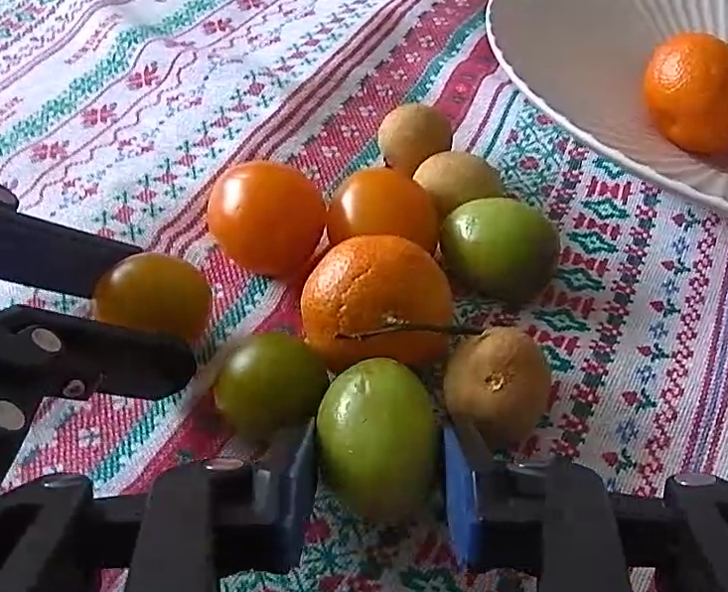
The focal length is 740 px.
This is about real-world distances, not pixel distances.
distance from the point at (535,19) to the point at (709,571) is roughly 25cm
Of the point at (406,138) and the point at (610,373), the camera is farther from the point at (406,138).
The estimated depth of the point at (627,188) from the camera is 24cm.
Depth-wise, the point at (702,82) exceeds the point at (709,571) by 16cm.
